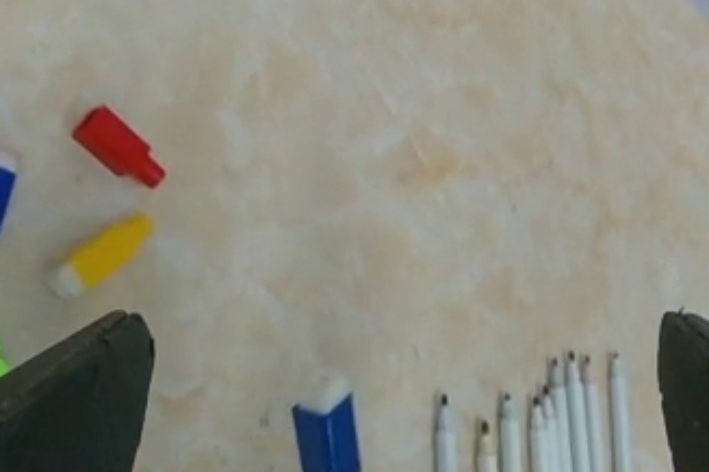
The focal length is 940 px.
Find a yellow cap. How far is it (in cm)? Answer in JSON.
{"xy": [98, 258], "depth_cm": 31.6}
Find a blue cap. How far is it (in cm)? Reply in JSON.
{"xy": [324, 427], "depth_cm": 23.5}
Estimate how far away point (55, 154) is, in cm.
32.2
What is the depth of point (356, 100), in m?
0.43
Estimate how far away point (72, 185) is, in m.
0.32
